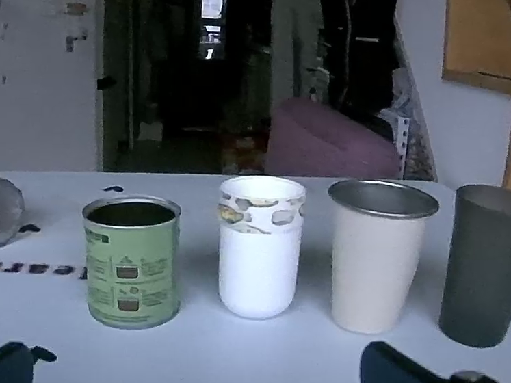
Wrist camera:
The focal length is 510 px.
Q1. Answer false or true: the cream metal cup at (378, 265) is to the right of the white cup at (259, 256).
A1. True.

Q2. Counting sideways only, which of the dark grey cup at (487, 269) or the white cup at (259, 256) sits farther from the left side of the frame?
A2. The dark grey cup.

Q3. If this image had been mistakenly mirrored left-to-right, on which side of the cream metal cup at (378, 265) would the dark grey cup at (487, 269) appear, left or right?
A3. Left.

